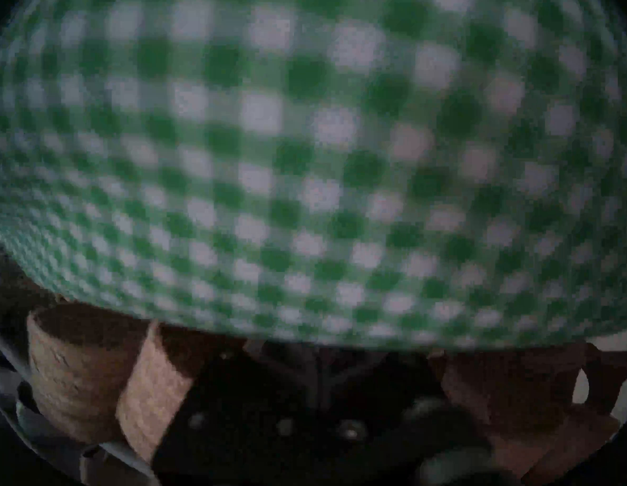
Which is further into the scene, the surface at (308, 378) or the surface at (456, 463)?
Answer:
The surface at (308, 378).
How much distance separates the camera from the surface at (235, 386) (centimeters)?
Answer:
6.7 centimetres.
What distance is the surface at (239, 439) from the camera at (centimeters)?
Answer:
5.0 centimetres.
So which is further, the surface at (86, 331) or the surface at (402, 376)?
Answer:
The surface at (86, 331).
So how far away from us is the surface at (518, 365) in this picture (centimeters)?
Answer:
12.8 centimetres.
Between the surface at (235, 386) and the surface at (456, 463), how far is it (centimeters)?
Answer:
5.6 centimetres.
